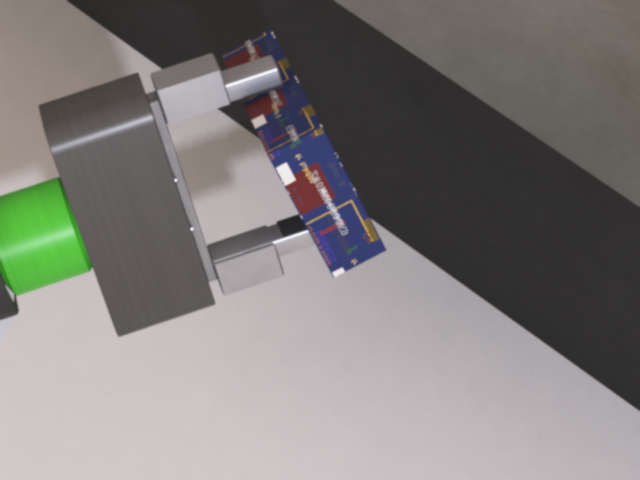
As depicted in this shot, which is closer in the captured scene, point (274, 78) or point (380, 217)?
point (274, 78)

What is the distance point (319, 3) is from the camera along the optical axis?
148.9 cm

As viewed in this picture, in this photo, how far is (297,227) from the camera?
4.389ft

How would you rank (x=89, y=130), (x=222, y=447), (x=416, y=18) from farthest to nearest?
(x=416, y=18), (x=222, y=447), (x=89, y=130)

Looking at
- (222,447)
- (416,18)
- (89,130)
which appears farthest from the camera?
(416,18)

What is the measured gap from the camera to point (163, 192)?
50.54 inches

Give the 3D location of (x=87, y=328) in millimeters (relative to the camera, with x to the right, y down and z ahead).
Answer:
(-172, 66, 1611)

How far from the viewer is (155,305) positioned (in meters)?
1.31

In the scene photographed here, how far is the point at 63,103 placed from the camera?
128.6 cm

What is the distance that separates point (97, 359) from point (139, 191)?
1.124 ft

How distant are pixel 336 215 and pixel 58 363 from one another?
1.351 feet

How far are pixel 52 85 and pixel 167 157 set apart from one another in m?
0.45

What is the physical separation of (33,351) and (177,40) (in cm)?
26.4

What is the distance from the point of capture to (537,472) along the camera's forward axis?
60.66 inches

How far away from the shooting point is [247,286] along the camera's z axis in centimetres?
133.8

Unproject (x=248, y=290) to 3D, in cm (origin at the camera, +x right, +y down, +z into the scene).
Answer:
(-5.3, 3.8, 162.3)

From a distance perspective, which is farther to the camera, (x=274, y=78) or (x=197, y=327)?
(x=197, y=327)

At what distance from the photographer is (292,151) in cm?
123.1

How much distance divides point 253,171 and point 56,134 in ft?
1.41

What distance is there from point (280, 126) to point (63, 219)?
0.467 feet

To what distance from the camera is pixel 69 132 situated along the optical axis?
1260 mm

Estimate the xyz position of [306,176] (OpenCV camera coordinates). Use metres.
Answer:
(-0.008, -0.036, 1.239)
